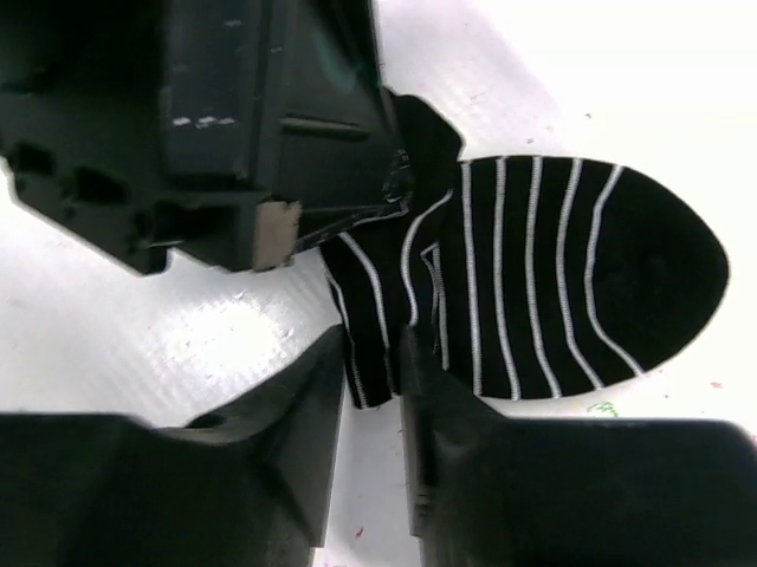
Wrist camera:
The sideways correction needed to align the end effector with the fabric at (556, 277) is 6.2 centimetres to the right.
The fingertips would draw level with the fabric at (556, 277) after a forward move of 2.1 centimetres.
